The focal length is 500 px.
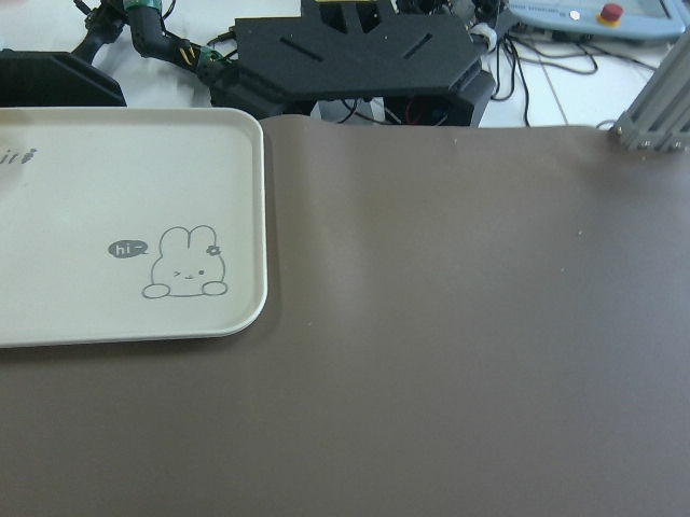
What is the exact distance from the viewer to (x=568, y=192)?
0.452 meters

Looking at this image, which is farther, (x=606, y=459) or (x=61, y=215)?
(x=61, y=215)

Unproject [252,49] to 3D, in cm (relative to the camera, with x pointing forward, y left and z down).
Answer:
(51.6, 9.5, -21.9)

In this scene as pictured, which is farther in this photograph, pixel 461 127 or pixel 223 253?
pixel 461 127

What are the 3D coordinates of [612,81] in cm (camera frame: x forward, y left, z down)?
(72.5, -38.8, -26.2)

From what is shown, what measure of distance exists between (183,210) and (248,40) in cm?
22.6

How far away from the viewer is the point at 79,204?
39.9 cm

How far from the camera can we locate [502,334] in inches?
14.59

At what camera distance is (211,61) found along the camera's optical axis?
1.799ft

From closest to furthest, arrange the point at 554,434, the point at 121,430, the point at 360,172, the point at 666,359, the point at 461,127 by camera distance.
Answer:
the point at 121,430, the point at 554,434, the point at 666,359, the point at 360,172, the point at 461,127

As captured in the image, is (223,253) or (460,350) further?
(223,253)

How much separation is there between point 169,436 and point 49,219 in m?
0.201

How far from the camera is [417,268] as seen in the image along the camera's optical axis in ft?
1.295

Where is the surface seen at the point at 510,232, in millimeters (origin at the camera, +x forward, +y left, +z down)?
(421, -139, -25)

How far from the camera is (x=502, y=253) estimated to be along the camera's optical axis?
0.409 m

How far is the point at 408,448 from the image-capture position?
1.058 ft

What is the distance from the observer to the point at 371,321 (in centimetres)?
36.7

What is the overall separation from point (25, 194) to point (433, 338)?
340mm

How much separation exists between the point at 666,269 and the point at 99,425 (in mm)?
444

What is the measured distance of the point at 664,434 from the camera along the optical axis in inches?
13.45

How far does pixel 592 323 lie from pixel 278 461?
25.2cm

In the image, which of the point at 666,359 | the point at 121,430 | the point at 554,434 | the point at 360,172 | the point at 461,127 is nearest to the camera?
the point at 121,430

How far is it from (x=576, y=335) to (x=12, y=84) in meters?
0.541
